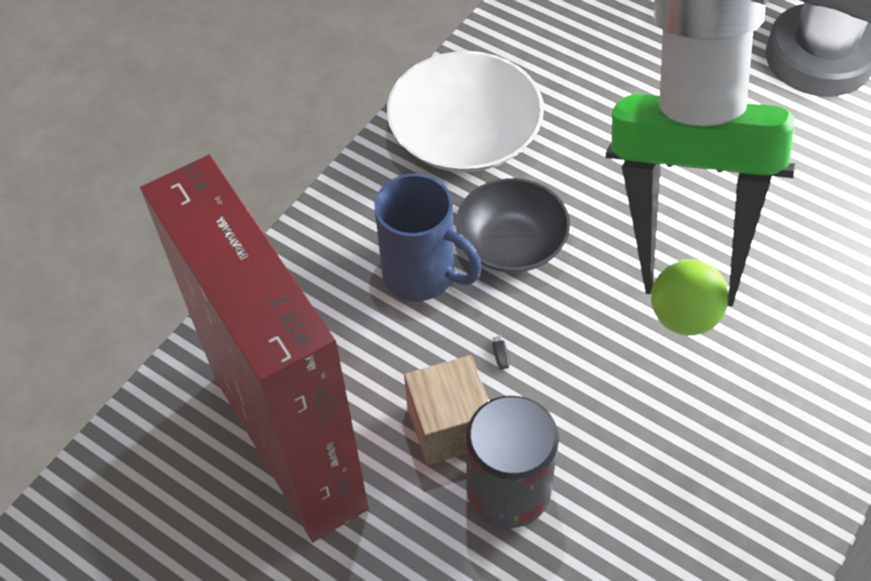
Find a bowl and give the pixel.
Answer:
(464, 111)

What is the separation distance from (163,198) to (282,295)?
12.5 centimetres

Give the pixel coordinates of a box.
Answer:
(262,343)

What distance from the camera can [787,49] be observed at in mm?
1219

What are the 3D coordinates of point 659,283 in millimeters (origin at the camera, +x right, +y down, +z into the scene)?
(166, -5, 838)

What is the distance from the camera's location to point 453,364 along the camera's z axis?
3.231ft

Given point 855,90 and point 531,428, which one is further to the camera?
point 855,90

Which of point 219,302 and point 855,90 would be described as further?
point 855,90

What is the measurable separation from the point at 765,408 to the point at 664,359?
0.328 ft

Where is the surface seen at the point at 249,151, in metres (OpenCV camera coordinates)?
(-0.366, -0.273, 2.210)

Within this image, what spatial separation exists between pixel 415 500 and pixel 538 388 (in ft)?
0.51

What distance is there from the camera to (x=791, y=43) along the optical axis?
4.016ft

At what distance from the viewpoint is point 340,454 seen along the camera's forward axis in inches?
34.10

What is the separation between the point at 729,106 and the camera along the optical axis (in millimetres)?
734

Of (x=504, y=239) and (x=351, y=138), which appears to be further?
(x=351, y=138)

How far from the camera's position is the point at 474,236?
3.690 feet

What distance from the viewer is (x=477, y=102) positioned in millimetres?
1227

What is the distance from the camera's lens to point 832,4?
44.95 inches

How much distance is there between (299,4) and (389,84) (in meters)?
0.31
